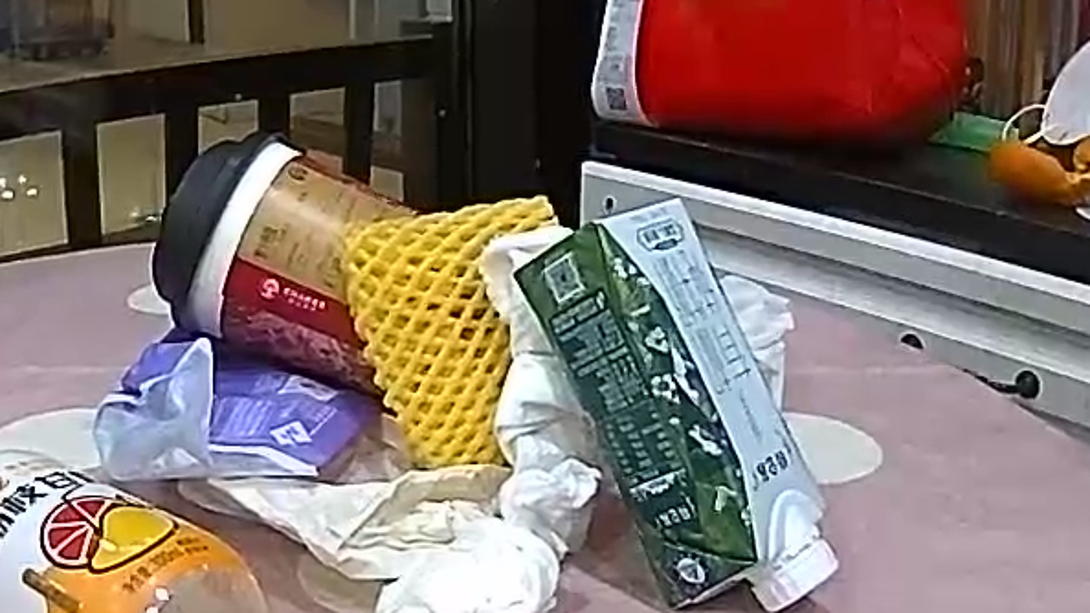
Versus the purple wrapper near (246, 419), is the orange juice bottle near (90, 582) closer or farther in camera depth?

Closer

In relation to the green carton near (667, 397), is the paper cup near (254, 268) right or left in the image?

Left

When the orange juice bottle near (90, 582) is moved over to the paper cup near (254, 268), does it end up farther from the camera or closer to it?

Farther

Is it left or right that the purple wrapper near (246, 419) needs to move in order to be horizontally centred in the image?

Right

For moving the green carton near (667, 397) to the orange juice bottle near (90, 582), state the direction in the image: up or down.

Down

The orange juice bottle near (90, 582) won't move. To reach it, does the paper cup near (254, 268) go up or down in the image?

Down

